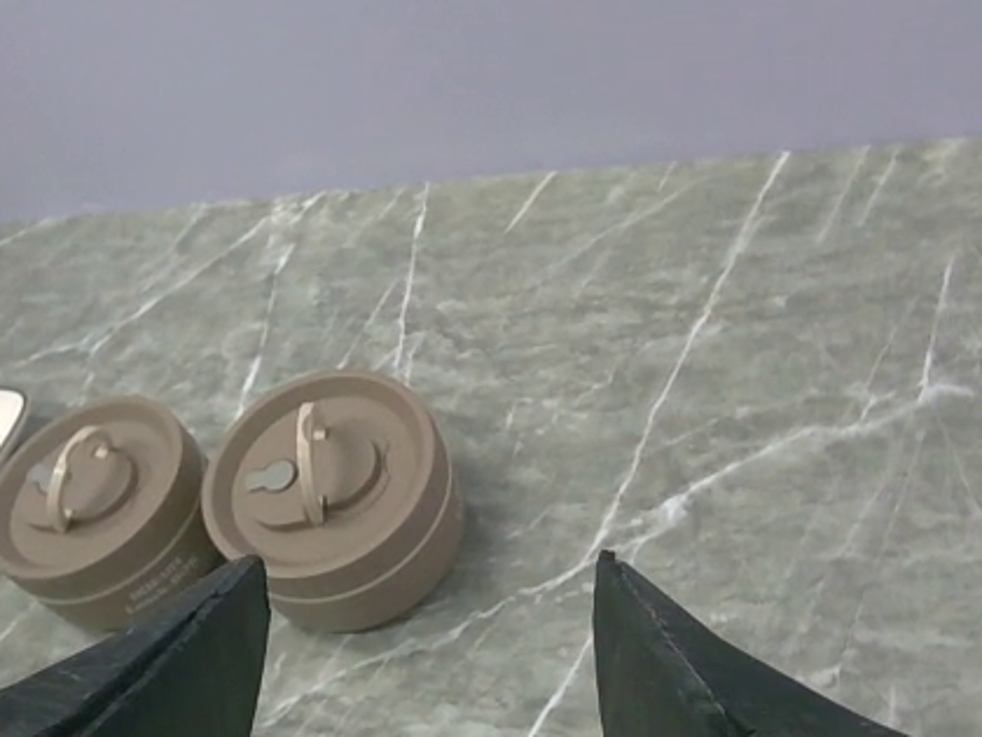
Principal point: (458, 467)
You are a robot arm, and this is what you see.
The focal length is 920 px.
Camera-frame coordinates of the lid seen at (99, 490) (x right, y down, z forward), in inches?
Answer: (-7.1, 0.5, 18.3)
